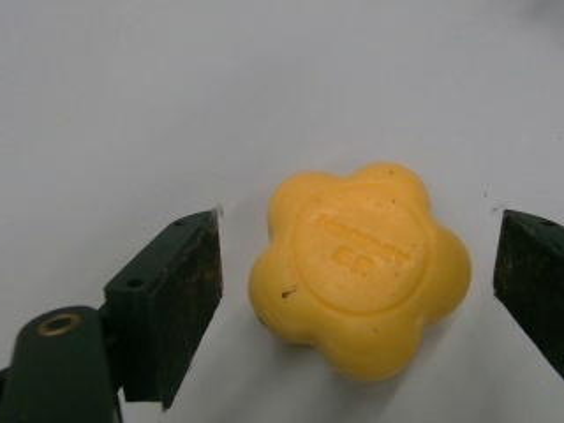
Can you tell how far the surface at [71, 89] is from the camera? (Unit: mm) It's roughly 186 millimeters from the lens.
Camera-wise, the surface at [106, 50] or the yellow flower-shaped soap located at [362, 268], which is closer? The yellow flower-shaped soap located at [362, 268] is closer to the camera.
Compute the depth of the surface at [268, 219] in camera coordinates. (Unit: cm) That's 12.0 centimeters.
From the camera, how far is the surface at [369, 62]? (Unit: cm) Close to 17.9 centimeters.
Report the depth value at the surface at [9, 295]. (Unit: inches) Around 5.8 inches.
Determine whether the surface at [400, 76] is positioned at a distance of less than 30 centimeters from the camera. yes
